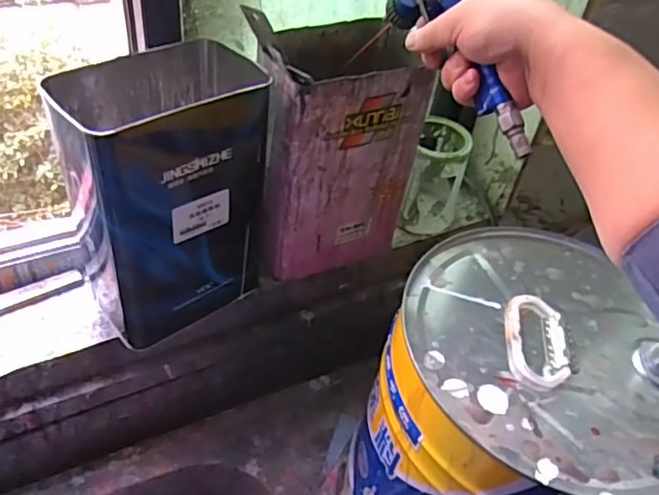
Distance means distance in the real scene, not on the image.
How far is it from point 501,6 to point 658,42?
1.283 metres

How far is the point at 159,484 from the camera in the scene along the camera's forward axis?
69.7 cm

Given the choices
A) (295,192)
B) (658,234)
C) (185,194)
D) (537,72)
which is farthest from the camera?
(295,192)

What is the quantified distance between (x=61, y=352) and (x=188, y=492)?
0.898 ft

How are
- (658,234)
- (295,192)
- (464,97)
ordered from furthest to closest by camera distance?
1. (295,192)
2. (464,97)
3. (658,234)

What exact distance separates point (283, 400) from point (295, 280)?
0.188 m

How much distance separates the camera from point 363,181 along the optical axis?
615 mm

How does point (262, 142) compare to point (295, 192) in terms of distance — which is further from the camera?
point (295, 192)

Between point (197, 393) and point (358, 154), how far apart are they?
34.9cm

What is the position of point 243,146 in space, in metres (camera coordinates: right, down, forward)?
(-0.077, -0.090, 0.512)

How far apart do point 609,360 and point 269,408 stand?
1.413ft

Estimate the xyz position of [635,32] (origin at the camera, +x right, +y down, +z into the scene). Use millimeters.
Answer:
(749, -528, 1454)

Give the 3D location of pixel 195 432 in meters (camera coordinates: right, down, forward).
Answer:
(-0.167, 0.229, 0.708)

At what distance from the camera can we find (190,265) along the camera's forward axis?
551 mm

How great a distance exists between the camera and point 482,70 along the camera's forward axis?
41.9 cm

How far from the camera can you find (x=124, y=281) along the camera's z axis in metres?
0.516

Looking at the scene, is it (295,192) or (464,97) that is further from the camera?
(295,192)

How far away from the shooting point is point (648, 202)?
12.66 inches

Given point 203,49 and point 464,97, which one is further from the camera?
point 203,49

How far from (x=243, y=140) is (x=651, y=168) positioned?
31.8 cm

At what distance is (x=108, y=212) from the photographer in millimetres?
464

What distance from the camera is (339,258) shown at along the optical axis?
68.8 centimetres

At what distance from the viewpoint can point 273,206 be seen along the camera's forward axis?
1.973ft
